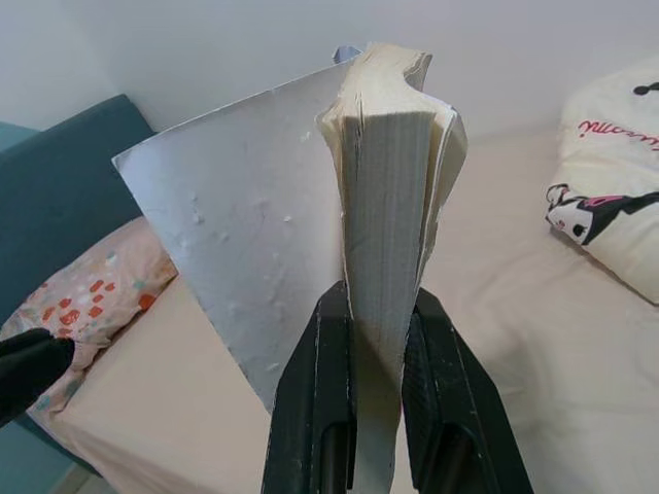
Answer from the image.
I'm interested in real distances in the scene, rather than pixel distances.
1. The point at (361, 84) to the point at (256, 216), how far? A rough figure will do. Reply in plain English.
Just about 2 in.
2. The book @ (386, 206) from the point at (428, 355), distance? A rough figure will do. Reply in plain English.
That's roughly 1 in.
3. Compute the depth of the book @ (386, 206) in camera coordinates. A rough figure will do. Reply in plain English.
Around 3 in.
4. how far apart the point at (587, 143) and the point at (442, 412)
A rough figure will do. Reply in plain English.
Straight line: 28 in.
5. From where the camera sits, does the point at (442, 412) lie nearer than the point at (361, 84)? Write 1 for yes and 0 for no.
1
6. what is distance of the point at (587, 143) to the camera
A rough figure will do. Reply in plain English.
Close to 26 in.
